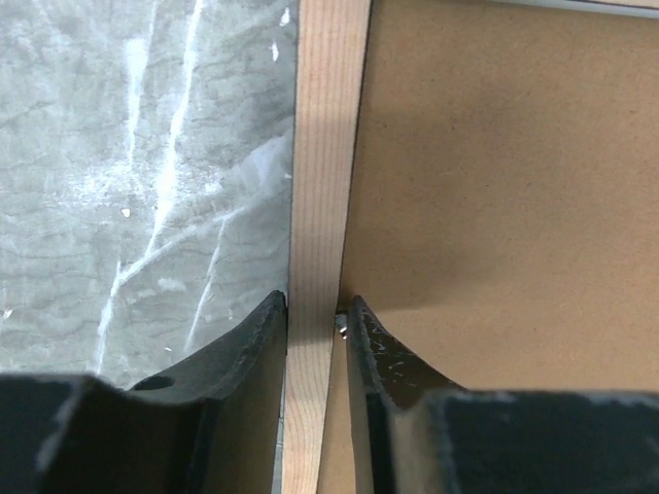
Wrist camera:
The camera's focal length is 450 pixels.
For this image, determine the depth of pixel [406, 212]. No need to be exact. 14 cm
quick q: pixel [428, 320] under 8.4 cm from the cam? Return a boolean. false
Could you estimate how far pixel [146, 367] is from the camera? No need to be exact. 17 cm
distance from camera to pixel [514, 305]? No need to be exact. 16 cm
